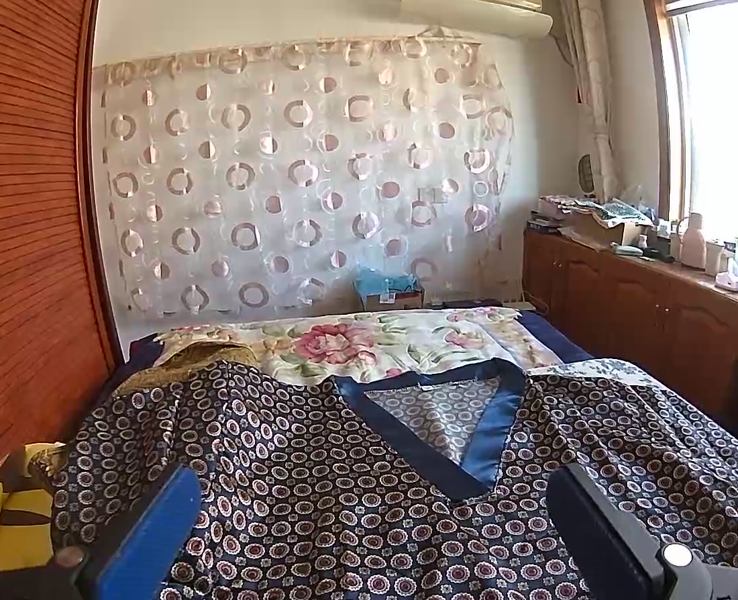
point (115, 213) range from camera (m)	1.910
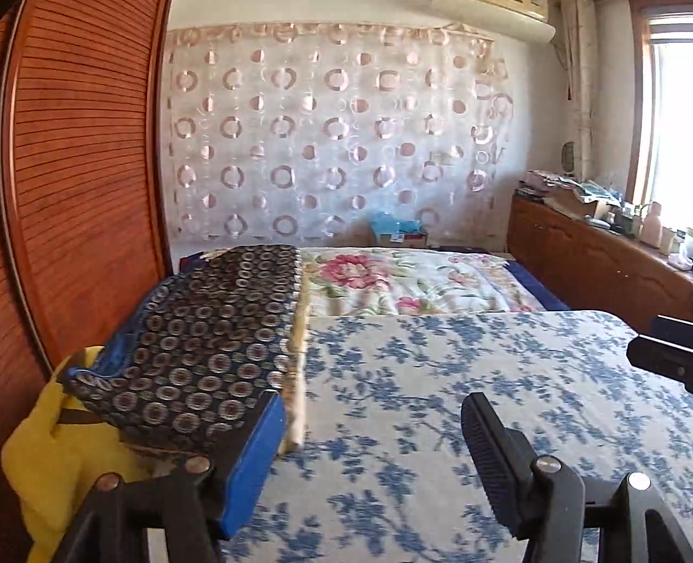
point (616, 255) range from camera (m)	1.219
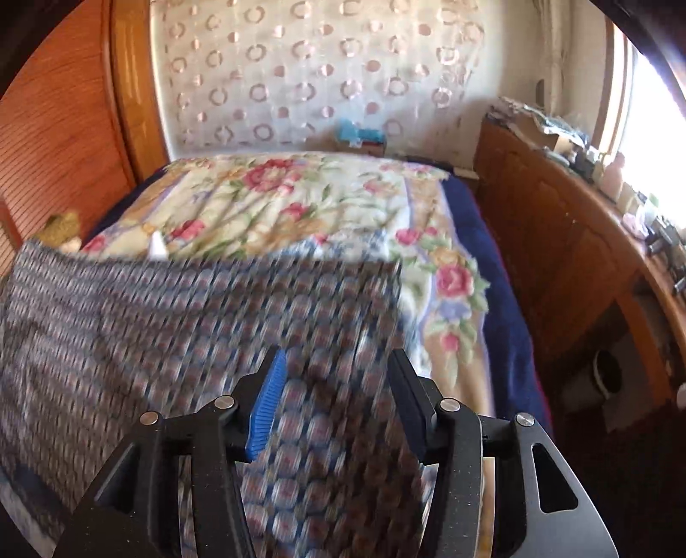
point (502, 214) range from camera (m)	1.307
